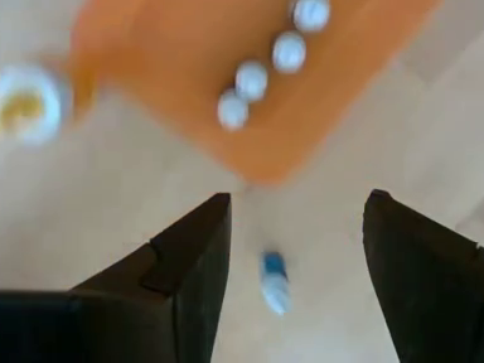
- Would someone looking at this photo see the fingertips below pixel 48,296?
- no
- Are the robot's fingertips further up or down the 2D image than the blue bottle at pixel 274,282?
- up
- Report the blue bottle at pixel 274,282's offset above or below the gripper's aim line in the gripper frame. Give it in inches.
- 5in down
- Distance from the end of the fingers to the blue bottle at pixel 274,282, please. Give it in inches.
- about 7in
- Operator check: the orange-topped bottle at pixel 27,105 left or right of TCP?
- left
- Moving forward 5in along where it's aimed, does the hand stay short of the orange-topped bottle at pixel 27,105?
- no
